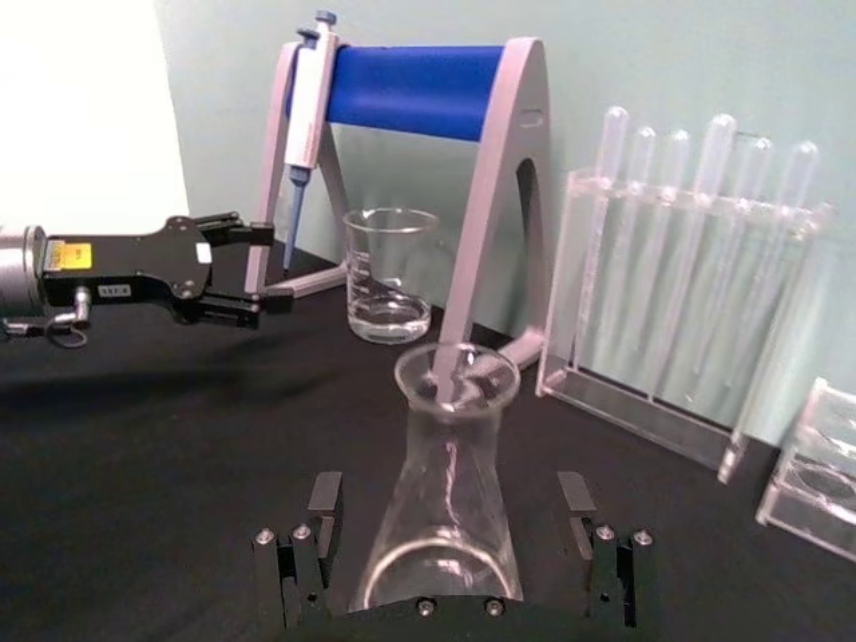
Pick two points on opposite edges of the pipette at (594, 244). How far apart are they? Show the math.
Real size ≈ 19.5 cm
Endpoints: (575, 357), (618, 107)
Size in the image = √((618 − 575)² + (357 − 107)²) = 254 px
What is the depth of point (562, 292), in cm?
41.4
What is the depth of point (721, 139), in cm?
31.4
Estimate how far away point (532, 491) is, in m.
0.344
